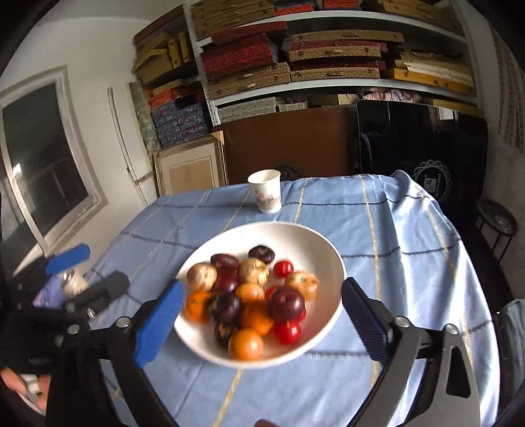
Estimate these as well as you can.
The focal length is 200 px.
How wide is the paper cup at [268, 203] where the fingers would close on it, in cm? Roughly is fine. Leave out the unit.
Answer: 6
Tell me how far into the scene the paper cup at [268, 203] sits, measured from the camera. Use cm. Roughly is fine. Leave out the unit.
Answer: 45
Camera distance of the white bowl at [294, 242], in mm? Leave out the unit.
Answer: 343
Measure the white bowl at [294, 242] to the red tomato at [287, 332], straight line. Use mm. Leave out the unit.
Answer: 173
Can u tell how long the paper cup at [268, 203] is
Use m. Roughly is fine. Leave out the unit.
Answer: 0.10
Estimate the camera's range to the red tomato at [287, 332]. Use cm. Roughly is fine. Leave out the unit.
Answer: 19
